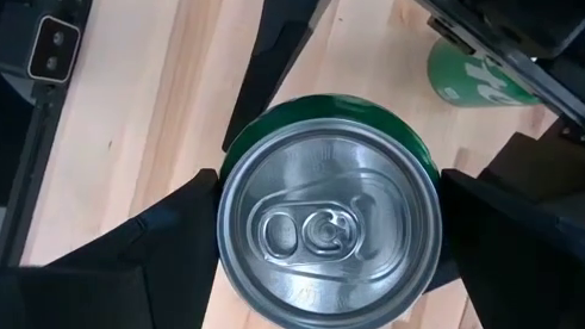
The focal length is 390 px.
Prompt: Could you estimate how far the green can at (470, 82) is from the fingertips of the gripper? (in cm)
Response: The green can at (470, 82) is 18.1 cm away.

